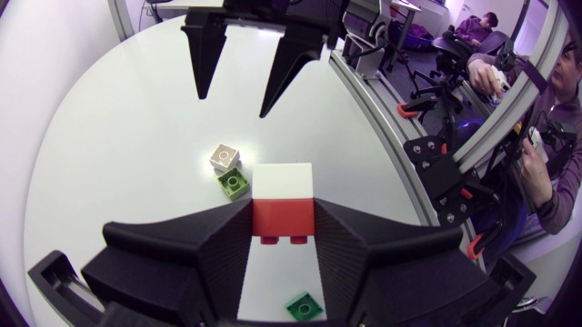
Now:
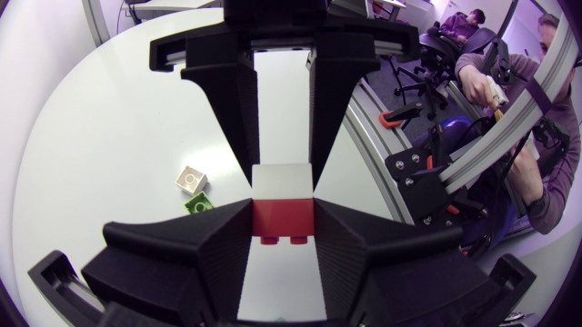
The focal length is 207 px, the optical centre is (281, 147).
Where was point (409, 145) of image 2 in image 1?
[425, 134]
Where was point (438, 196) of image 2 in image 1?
[453, 175]
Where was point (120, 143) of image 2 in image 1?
[151, 126]
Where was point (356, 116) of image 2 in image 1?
[376, 106]
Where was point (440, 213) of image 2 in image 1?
[455, 195]
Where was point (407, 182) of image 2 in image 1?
[424, 164]
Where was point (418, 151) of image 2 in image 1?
[434, 139]
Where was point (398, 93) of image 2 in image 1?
[415, 96]
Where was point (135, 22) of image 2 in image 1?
[157, 20]
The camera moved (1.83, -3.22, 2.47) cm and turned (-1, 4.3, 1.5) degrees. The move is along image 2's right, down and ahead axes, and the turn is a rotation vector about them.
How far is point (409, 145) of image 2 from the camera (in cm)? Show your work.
Same point in image 1: (425, 134)
Lens distortion: too large to triangulate
Depth by eye ≈ 29.0 cm
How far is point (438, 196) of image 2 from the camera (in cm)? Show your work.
Same point in image 1: (453, 175)
Lens distortion: too large to triangulate
Depth by eye ≈ 19.1 cm
